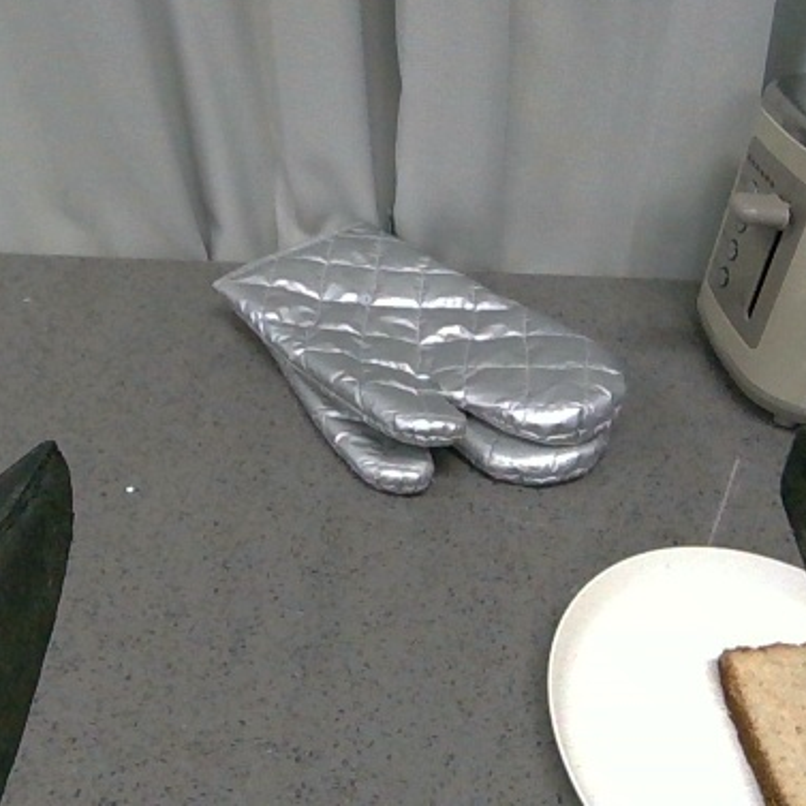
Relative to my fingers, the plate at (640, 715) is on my right.
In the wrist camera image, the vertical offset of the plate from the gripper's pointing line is 275 millimeters down.
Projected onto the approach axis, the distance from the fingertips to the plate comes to 153 millimeters.
